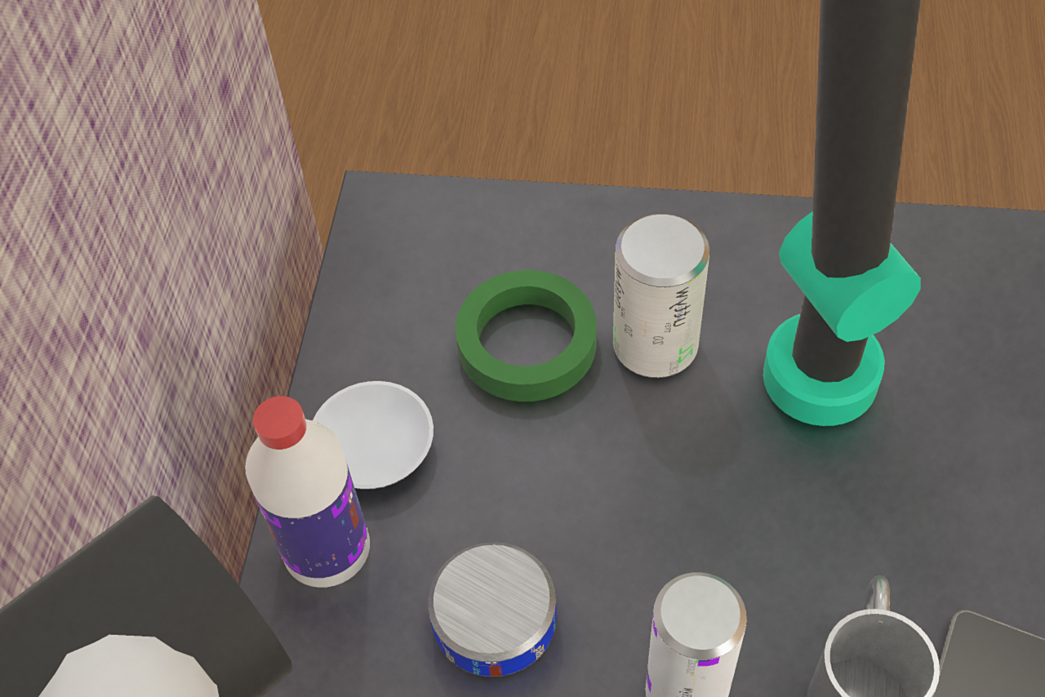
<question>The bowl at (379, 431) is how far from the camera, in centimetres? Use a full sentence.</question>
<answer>The bowl at (379, 431) sits 96.8 centimetres from the camera.</answer>
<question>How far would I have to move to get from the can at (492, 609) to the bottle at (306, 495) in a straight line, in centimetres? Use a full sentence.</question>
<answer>The real-world distance between the can at (492, 609) and the bottle at (306, 495) is approximately 14.8 centimetres.</answer>
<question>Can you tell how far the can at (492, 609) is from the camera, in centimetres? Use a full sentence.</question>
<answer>From the viewpoint of this photo, the can at (492, 609) is 85.0 centimetres away.</answer>
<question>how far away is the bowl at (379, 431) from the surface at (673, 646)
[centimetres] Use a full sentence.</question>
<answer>The distance from the surface at (673, 646) to the bowl at (379, 431) is 32.5 centimetres.</answer>
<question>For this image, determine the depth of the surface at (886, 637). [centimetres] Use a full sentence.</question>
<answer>The image puts the surface at (886, 637) at a depth of 81.5 centimetres.</answer>
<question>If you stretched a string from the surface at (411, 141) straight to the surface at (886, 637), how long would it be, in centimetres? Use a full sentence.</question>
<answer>The surface at (886, 637) lies at a distance from the surface at (411, 141) of about 155.3 centimetres.</answer>
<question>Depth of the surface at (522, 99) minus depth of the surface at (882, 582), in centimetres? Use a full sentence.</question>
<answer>From the camera, the surface at (522, 99) is more distant than the surface at (882, 582) by 144.3 centimetres.</answer>
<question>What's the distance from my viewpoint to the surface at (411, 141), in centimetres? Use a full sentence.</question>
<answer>By my estimate, the surface at (411, 141) is 221.2 centimetres from the camera.</answer>
